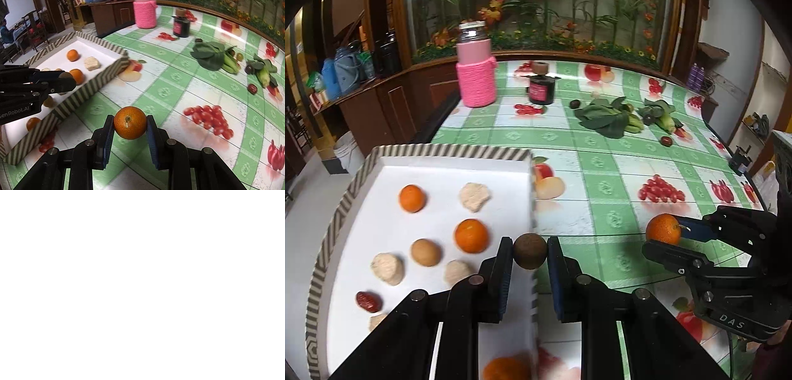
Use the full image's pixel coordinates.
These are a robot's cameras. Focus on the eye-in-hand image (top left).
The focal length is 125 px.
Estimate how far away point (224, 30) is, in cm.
33.2
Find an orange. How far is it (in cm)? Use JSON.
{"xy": [130, 122], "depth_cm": 10.0}
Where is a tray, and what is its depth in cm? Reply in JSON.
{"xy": [77, 97], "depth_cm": 19.0}
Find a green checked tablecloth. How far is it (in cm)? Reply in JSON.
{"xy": [166, 93], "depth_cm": 20.9}
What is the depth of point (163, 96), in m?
0.204
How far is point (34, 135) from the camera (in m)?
0.143
